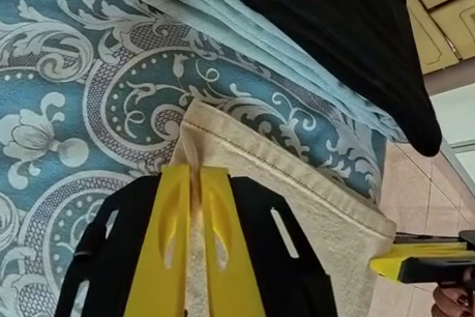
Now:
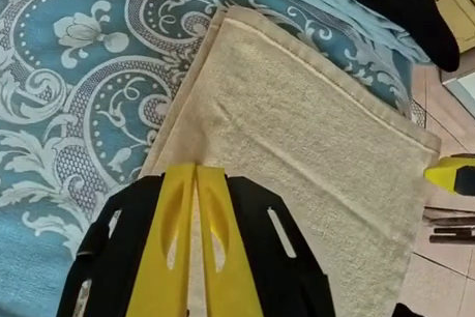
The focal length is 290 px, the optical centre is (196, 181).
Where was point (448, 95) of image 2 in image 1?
hidden
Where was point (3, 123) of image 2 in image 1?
out of view
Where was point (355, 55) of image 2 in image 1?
[336, 144]
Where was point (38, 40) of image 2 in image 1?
out of view
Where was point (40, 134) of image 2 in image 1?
out of view
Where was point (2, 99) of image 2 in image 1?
out of view
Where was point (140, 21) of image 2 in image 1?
[101, 121]
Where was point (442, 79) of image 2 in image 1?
hidden
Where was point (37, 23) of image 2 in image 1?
out of view
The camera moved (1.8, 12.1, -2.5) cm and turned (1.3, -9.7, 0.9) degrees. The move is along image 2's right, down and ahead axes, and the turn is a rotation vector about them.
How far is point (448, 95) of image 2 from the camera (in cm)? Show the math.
Same point in image 1: hidden, so can't triangulate
Depth by eye ≈ 149.9 cm
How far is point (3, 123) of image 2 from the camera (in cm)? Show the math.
Same point in image 1: out of view, so can't triangulate
Depth by eye ≈ 23.3 cm
